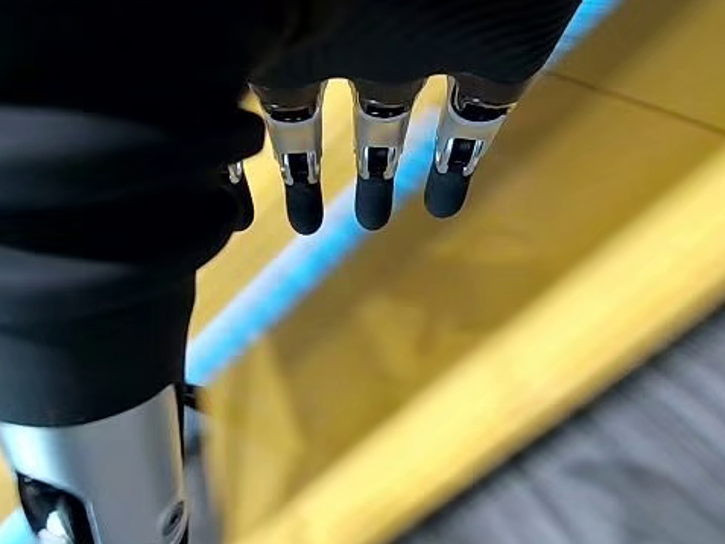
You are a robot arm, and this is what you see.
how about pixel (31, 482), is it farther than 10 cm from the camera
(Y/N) N
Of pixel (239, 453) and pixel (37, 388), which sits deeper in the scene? Pixel (239, 453)
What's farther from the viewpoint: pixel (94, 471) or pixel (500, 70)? Pixel (500, 70)
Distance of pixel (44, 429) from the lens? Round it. 6 cm
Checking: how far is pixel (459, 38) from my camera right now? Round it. 8 cm
